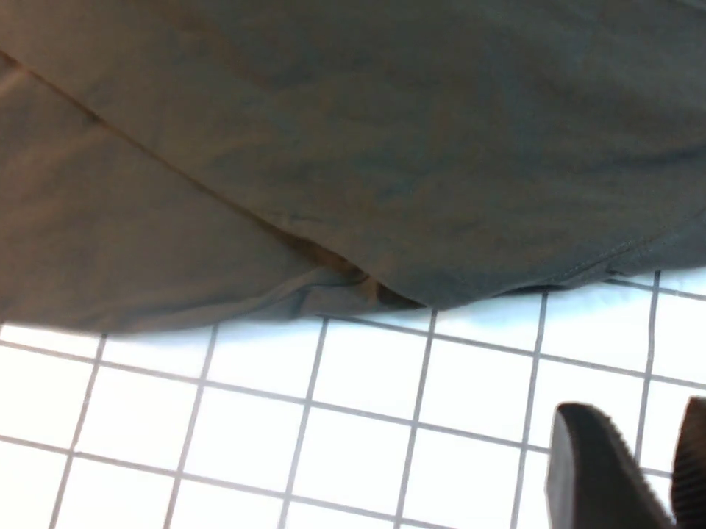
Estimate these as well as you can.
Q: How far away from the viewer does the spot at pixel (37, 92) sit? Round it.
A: 35 cm.
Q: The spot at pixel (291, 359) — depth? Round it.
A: 30 cm.
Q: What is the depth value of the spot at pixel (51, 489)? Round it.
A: 30 cm.
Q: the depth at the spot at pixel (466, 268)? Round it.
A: 30 cm.
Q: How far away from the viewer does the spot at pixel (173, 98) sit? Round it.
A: 34 cm.
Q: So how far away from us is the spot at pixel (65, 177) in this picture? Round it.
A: 33 cm.
